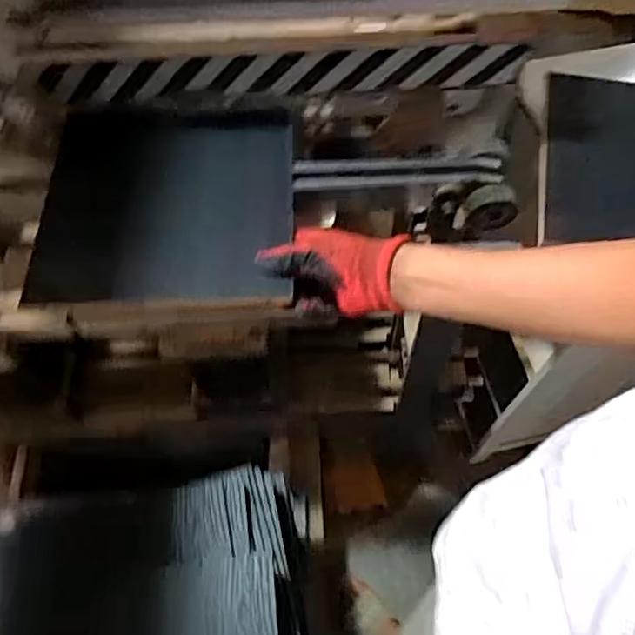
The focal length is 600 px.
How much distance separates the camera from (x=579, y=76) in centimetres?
80.4

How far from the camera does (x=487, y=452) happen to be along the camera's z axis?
1.37 metres

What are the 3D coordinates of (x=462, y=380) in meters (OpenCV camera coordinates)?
(0.238, 0.103, 0.978)

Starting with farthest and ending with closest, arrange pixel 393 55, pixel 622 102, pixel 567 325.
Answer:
pixel 622 102, pixel 393 55, pixel 567 325

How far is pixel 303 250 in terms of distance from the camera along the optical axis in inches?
22.29

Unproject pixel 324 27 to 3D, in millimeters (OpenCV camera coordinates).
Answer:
(8, -295, 606)

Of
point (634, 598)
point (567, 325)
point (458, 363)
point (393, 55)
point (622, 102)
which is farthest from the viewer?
point (458, 363)

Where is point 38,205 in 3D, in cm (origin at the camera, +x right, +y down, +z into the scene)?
(-32.7, -13.1, 70.0)

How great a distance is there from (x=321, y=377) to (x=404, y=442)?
1.473 feet

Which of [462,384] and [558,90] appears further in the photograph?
[462,384]

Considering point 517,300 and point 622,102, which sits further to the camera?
point 622,102

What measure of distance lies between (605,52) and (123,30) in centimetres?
67.9

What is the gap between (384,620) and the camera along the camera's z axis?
4.086 feet

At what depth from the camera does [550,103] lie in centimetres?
76.3

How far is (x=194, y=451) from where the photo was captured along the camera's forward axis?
1.20m

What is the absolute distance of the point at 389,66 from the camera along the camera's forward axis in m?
0.65

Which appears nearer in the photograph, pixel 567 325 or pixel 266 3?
pixel 567 325

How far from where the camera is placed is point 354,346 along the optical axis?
1.04 metres

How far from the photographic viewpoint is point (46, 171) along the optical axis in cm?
101.2

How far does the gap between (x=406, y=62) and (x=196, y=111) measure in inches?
9.72

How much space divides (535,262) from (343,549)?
1.03 m

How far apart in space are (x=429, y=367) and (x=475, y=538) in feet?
3.02

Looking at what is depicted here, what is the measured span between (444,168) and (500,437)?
2.765 feet
